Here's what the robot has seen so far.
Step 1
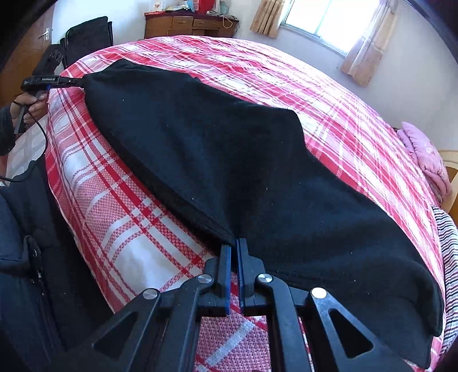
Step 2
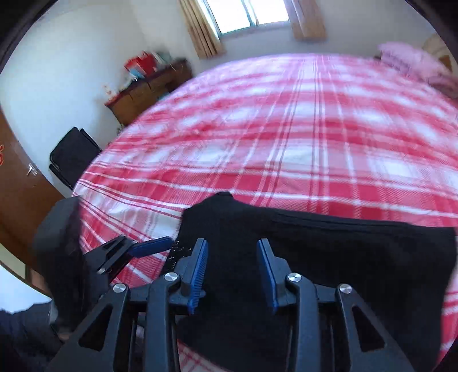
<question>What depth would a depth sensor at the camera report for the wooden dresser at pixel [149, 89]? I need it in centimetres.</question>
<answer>Approximately 162.8 cm.</answer>
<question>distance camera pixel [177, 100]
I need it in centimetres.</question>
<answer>Approximately 72.2 cm.</answer>
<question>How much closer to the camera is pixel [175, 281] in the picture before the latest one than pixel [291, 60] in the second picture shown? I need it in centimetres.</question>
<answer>66.9 cm.</answer>
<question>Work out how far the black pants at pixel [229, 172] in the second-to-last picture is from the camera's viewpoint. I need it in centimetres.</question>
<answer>Approximately 15.5 cm.</answer>
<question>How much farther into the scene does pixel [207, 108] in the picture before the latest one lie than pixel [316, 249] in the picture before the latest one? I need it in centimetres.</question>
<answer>Approximately 5.9 cm.</answer>
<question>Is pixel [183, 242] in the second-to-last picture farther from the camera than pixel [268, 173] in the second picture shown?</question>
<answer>No.</answer>
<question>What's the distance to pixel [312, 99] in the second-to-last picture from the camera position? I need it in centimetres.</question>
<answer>Approximately 38.4 cm.</answer>
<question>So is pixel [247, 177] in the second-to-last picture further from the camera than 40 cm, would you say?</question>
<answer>No.</answer>
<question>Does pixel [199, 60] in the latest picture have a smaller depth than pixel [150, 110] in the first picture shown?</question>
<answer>No.</answer>
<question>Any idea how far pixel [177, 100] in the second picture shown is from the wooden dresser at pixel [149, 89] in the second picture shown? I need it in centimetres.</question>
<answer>Approximately 140.5 cm.</answer>
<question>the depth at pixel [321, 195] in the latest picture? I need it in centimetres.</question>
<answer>Approximately 19.6 cm.</answer>
